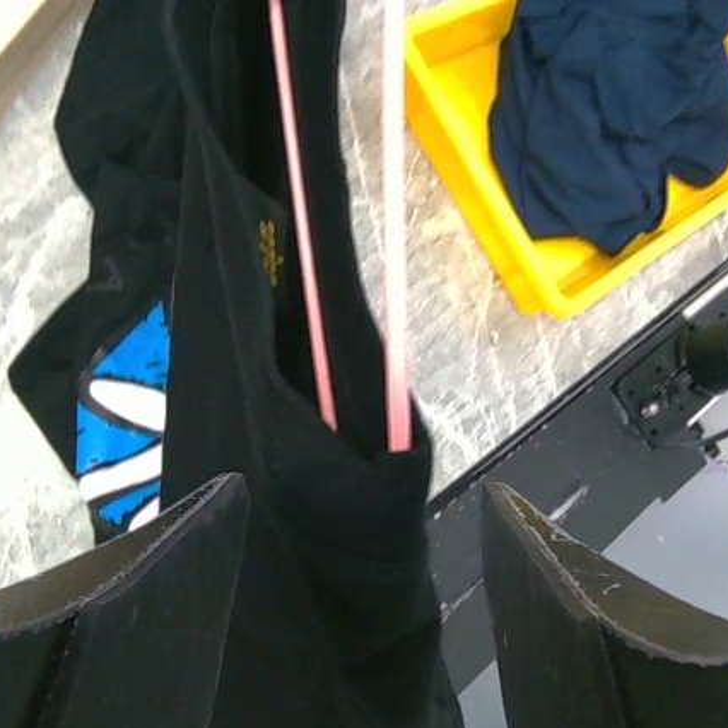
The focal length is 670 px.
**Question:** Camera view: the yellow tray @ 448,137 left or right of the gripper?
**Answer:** Pretty sure it's right.

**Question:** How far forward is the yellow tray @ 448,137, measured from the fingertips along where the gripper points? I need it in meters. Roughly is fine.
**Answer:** 0.39 m in the pointing direction.

